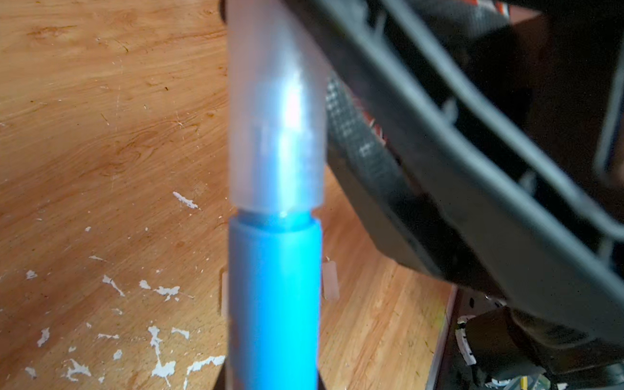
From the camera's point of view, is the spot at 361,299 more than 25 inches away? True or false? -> false
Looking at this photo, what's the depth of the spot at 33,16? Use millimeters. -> around 335 millimeters
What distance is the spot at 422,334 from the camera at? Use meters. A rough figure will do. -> around 0.39 meters
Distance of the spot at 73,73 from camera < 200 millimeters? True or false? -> false
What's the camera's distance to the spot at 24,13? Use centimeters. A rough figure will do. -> around 33 centimeters
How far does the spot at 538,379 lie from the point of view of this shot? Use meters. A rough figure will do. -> around 0.43 meters
